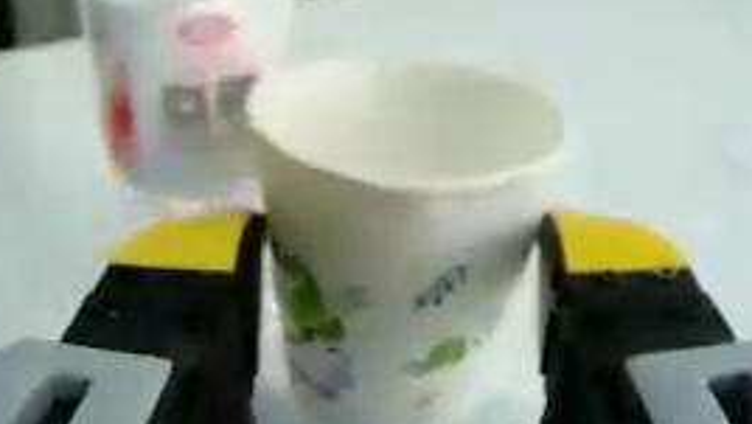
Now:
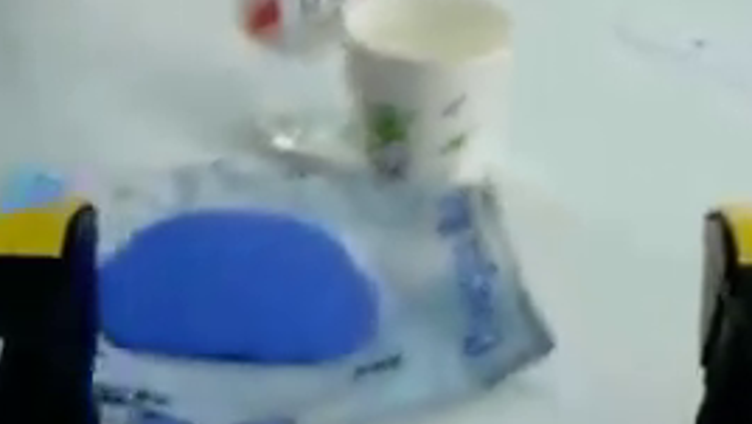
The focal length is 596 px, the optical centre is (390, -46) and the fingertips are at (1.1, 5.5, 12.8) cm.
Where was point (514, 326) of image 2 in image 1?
out of view
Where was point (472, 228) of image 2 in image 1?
out of view
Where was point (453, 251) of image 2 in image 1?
out of view
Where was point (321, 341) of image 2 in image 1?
out of view
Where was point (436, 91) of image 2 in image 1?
[406, 252]
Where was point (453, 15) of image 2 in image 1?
[454, 104]
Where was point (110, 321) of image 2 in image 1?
out of view
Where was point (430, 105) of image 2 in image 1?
[393, 280]
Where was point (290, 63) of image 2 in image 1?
[165, 199]
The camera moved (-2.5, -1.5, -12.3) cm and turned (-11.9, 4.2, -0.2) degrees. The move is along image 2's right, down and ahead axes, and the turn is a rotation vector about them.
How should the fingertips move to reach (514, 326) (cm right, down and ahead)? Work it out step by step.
In image 1: out of view, so can't triangulate
Depth ~ 16.6 cm
Right of the camera ~ 4.1 cm
Down from the camera ~ 12.3 cm
Offset = (right, down, depth) - fingertips = (4.1, 12.3, 16.6) - (1.1, 5.5, 12.8) = (3.0, 6.8, 3.8) cm
Would the fingertips close on that exact spot? no
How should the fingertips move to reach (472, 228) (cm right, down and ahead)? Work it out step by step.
In image 1: out of view, so can't triangulate
Depth ~ 22.0 cm
Right of the camera ~ 3.3 cm
Down from the camera ~ 11.0 cm
Offset = (right, down, depth) - fingertips = (3.3, 11.0, 22.0) - (1.1, 5.5, 12.8) = (2.2, 5.5, 9.2) cm
Would the fingertips close on that exact spot? no
